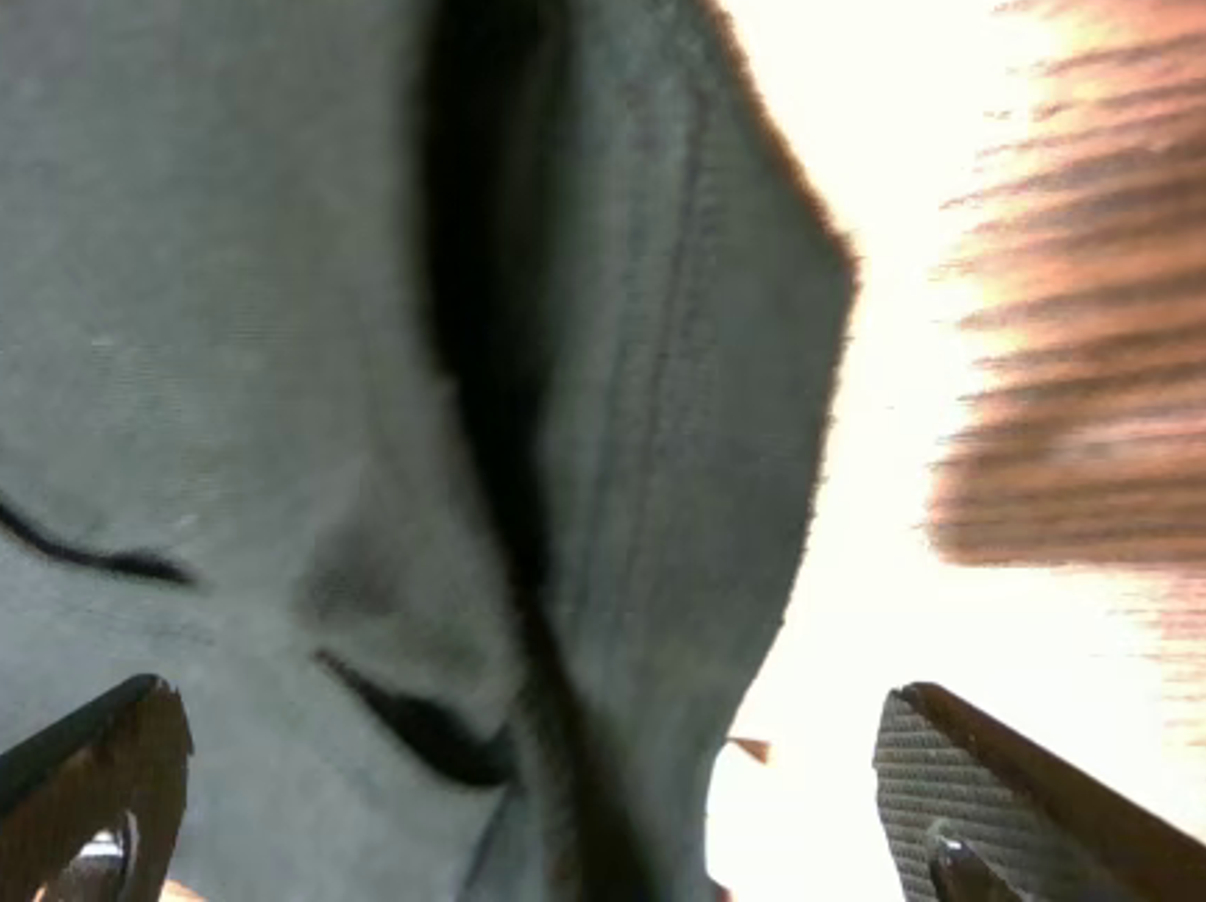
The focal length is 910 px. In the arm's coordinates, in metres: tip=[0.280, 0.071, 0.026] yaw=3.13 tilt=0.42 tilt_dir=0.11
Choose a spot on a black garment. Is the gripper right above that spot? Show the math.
Black garment: pixel (263, 279)
Going straight down, the gripper lands at: (622, 564)
Error right in the picture ≈ -0.046 m
Error up in the picture ≈ 0.034 m
Picture right, in the arm's axes = (cos(yaw), sin(yaw)) = (cos(3.13), sin(3.13)) = (-1.000, 0.012)
Picture up, in the arm's axes = (-sin(yaw), cos(yaw)) = (-0.012, -1.000)
Move = error right * picture right + error up * picture up = -0.046 * (-1.000, 0.012) + 0.034 * (-0.012, -1.000) = (0.046, -0.035) m
Target = tip + move = (0.280, 0.071) + (0.046, -0.035) = (0.326, 0.036) m
Distance to move = sqrt(0.046^2 + (-0.035)^2) = 0.058 m
Lined up (within 0.02 m)? 0.058 >= 0.02, so no
